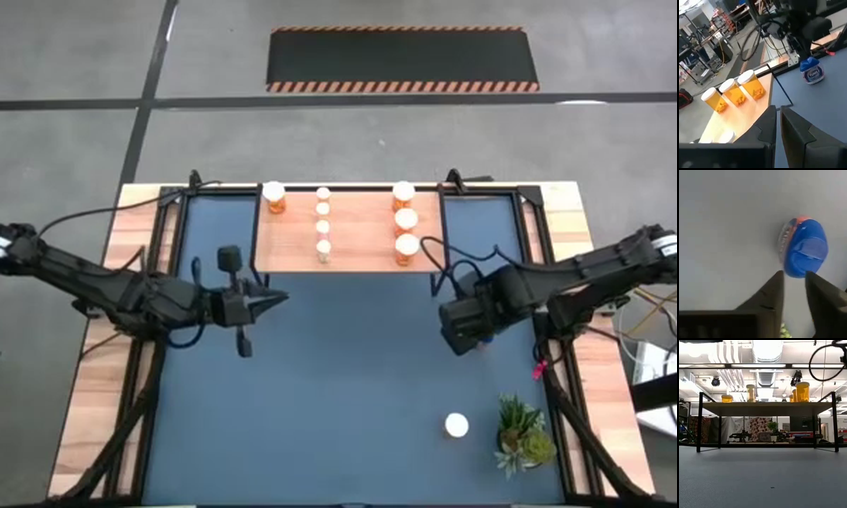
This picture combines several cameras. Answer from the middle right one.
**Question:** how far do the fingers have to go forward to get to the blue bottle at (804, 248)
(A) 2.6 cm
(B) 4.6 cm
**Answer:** (B)

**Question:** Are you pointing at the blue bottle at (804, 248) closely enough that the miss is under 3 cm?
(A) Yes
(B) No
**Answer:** (A)

